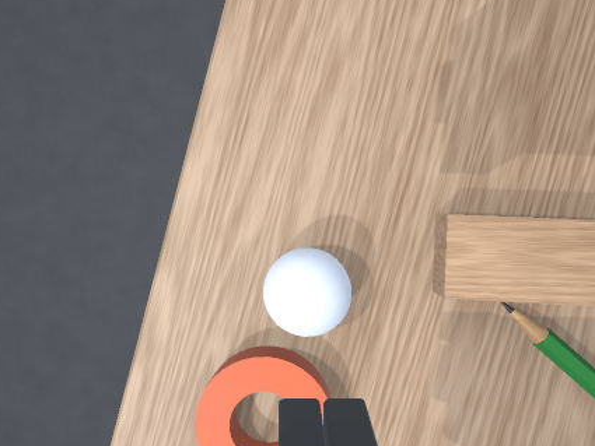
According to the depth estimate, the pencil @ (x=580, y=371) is 228 mm from the camera.
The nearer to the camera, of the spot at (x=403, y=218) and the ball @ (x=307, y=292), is the ball @ (x=307, y=292).
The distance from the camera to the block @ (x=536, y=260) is 216 mm.
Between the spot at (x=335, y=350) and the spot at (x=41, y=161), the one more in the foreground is the spot at (x=335, y=350).
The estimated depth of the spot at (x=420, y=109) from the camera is 239 mm.
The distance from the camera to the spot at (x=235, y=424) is 238 mm.
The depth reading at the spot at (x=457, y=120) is 238 mm.
